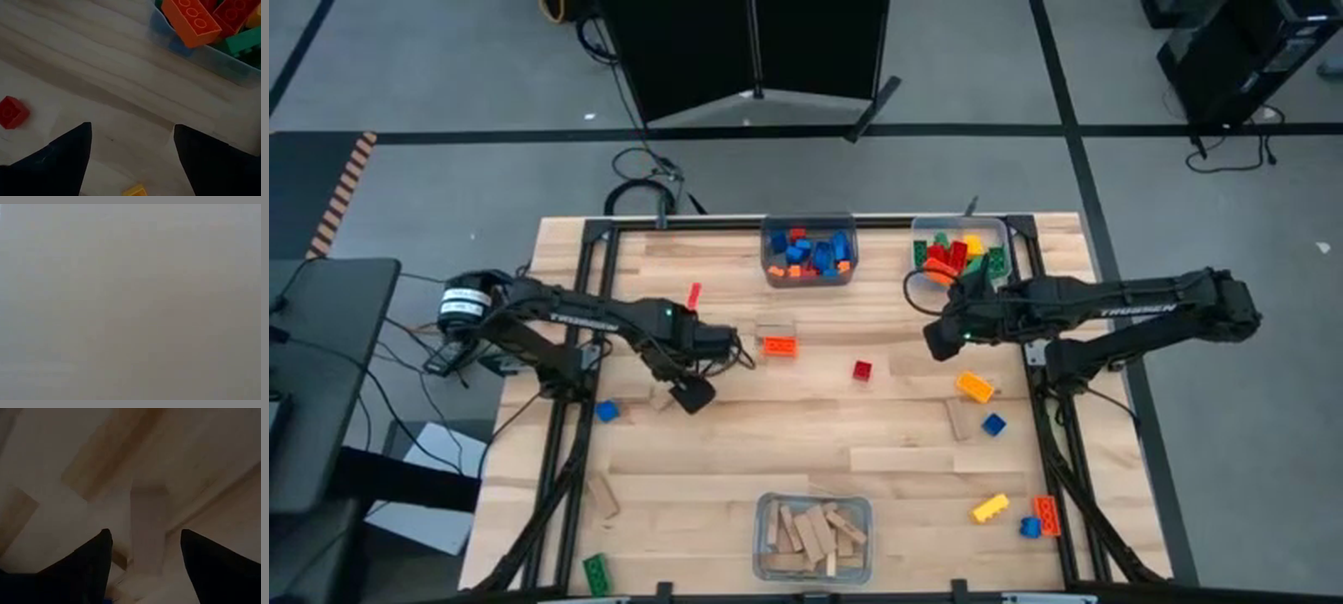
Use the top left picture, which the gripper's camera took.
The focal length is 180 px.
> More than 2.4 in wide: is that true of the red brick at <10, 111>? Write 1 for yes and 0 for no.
0
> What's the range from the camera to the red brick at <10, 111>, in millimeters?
Looks like 229 mm.
